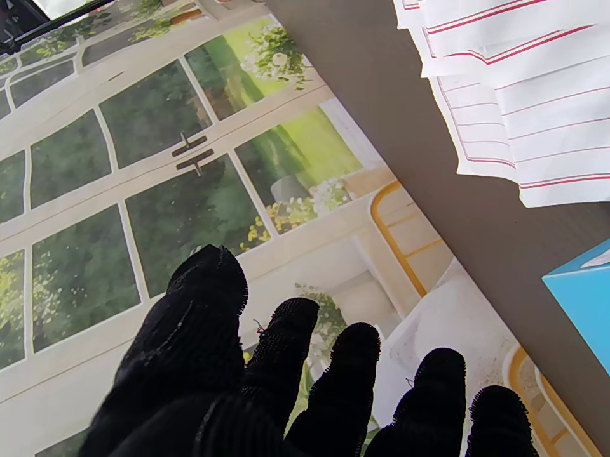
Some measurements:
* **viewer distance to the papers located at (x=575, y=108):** 188 mm
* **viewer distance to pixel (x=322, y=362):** 439 mm
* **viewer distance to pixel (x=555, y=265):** 286 mm
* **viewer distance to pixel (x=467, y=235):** 413 mm
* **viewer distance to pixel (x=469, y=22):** 193 mm
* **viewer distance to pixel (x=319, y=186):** 553 mm
